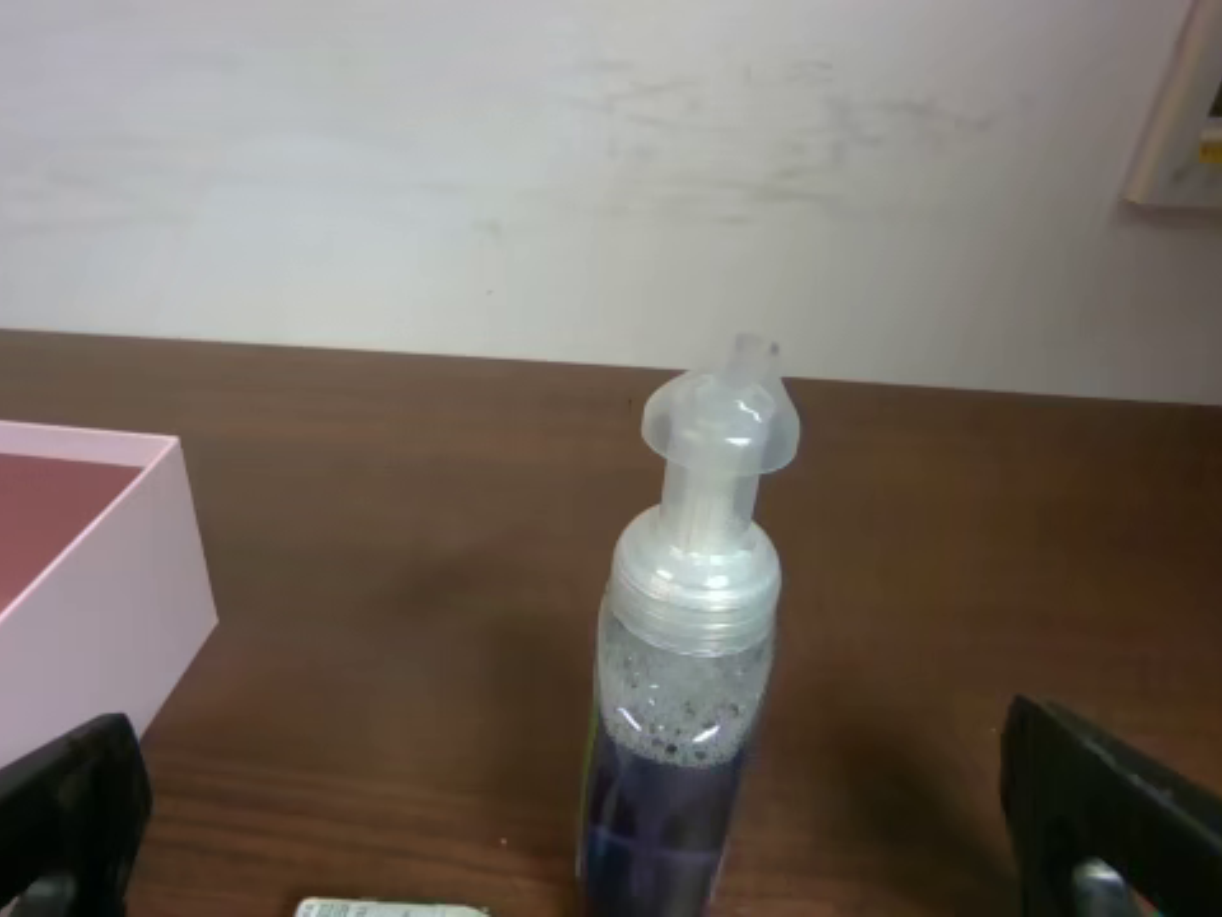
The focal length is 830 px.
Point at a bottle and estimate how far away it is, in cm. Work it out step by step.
Pixel: (686, 615)
Endpoints: (599, 618), (771, 637)
Apparent span = √((771 - 599)² + (637 - 618)²) = 173 px
True span ≈ 4.1 cm
Distance from the camera = focal length · true span / apparent span = 830 · 4.1 / 173 = 19.7 cm
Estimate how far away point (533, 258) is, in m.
0.595
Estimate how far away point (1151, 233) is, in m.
0.553
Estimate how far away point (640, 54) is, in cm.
52.4
